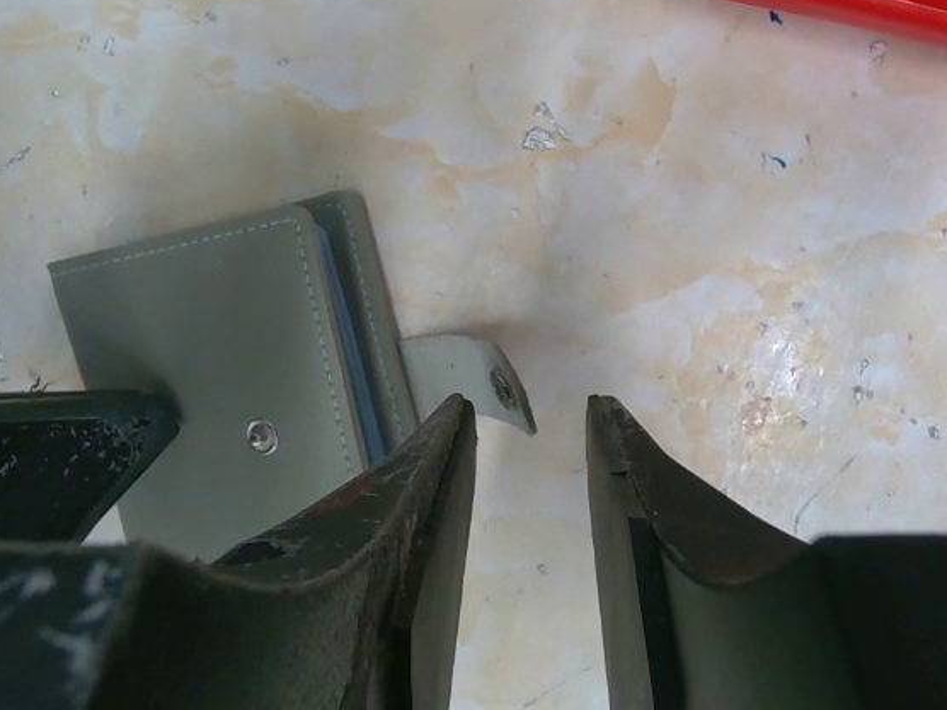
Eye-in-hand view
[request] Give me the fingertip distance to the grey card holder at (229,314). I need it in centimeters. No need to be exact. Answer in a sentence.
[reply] Distance is 8 centimetres.
